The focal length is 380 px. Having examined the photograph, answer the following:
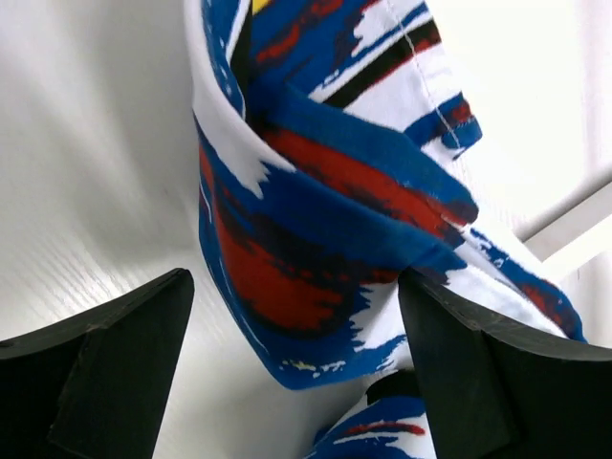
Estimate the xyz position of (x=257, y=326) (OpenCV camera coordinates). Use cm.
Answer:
(-1.8, 3.3, 13.3)

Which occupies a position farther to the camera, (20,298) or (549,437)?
(20,298)

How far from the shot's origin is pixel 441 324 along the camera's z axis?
101 mm

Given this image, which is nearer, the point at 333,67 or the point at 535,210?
the point at 333,67

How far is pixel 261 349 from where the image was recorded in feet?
0.45

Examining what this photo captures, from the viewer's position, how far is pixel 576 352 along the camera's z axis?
63 millimetres

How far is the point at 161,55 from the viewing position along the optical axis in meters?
0.13

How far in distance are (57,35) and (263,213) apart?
9.1cm

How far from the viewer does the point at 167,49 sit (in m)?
0.13

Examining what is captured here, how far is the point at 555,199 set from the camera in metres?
0.24

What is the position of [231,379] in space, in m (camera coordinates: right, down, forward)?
(-0.041, 0.077, 0.198)

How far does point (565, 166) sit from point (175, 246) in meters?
0.23

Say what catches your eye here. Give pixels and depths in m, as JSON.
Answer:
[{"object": "trousers", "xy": [316, 278], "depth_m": 0.125}]

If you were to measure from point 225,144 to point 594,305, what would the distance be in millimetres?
335

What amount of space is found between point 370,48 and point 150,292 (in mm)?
121

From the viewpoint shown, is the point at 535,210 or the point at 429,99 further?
the point at 535,210

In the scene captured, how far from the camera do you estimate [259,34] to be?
0.13 meters

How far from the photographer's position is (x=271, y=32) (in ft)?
0.44
